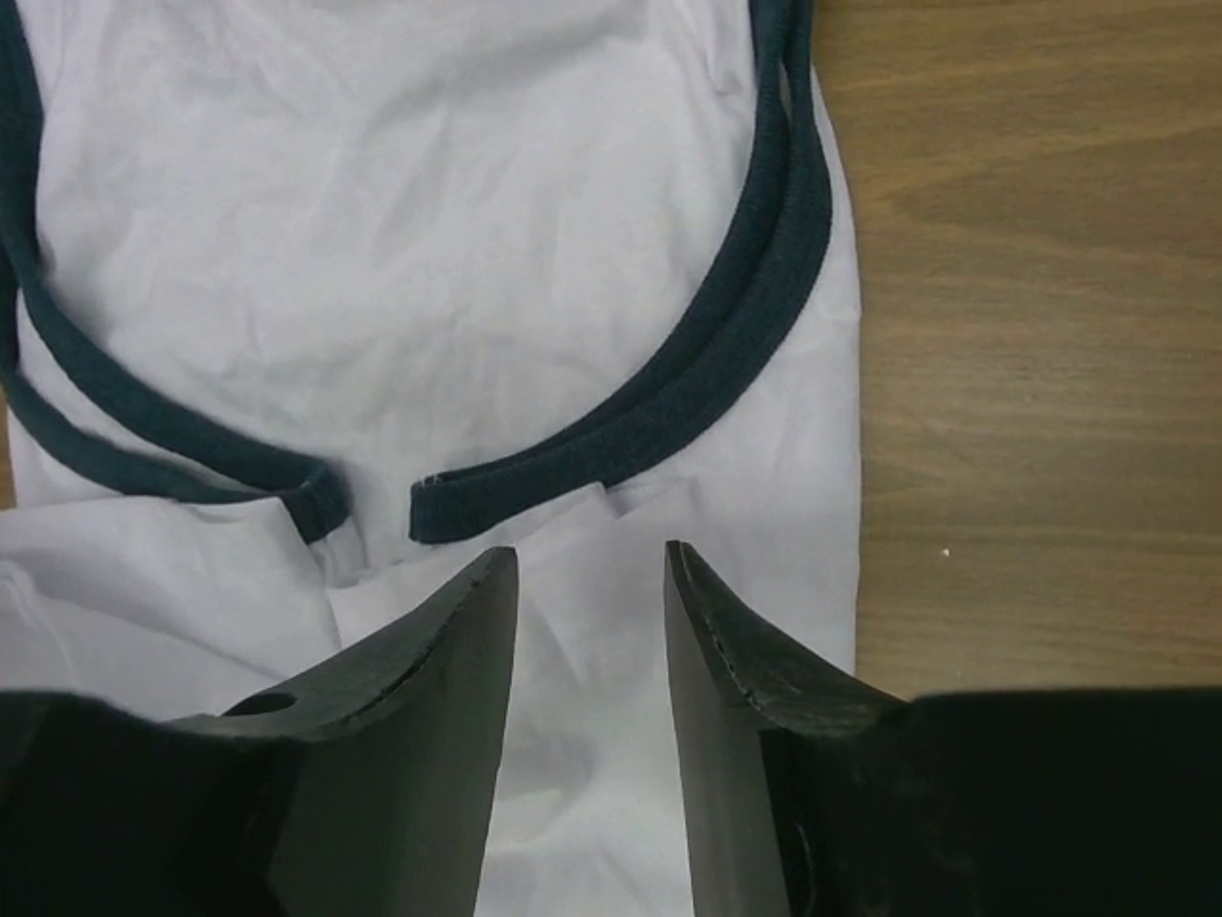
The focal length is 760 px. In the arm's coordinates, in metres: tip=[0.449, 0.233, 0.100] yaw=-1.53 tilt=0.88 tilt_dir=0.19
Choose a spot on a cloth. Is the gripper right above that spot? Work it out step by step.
Cloth: pixel (388, 234)
Spot straight below the gripper: (625, 538)
Error right in the picture: about -0.071 m
Error up in the picture: about 0.085 m
Picture right, in the arm's axes = (cos(yaw), sin(yaw)) = (cos(-1.53), sin(-1.53)) = (0.041, -0.999)
Picture up, in the arm's axes = (-sin(yaw), cos(yaw)) = (0.999, 0.041)
Move = error right * picture right + error up * picture up = -0.071 * (0.041, -0.999) + 0.085 * (0.999, 0.041) = (0.082, 0.074) m
Target = tip + move = (0.449, 0.233) + (0.082, 0.074) = (0.531, 0.307) m
Distance to move = sqrt(0.082^2 + 0.074^2) = 0.110 m
Lined up (within 0.02 m)? 0.110 >= 0.02, so no
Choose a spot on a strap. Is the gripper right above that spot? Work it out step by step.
Strap: pixel (753, 295)
Spot straight below the gripper: (625, 538)
Error right in the picture: about 0.032 m
Error up in the picture: about 0.060 m
Picture right, in the arm's axes = (cos(yaw), sin(yaw)) = (cos(-1.53), sin(-1.53)) = (0.041, -0.999)
Picture up, in the arm's axes = (-sin(yaw), cos(yaw)) = (0.999, 0.041)
Move = error right * picture right + error up * picture up = 0.032 * (0.041, -0.999) + 0.060 * (0.999, 0.041) = (0.061, -0.030) m
Target = tip + move = (0.449, 0.233) + (0.061, -0.030) = (0.510, 0.203) m
Distance to move = sqrt(0.061^2 + (-0.030)^2) = 0.068 m
Lined up (within 0.02 m)? 0.068 >= 0.02, so no
